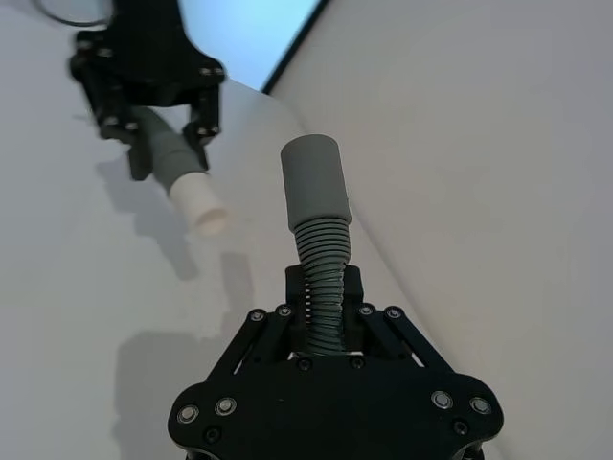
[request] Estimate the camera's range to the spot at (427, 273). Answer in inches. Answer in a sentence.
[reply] In this image, the depth of the spot at (427, 273) is roughly 23 inches.
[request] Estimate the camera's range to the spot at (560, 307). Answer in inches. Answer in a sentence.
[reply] In this image, the depth of the spot at (560, 307) is roughly 18 inches.
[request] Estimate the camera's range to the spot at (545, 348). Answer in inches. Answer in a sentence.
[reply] In this image, the depth of the spot at (545, 348) is roughly 18 inches.
